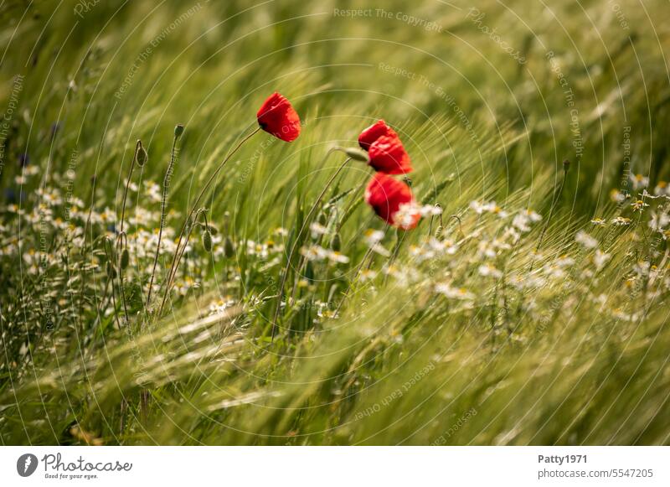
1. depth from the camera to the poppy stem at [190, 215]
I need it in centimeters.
It's 100.3cm away.
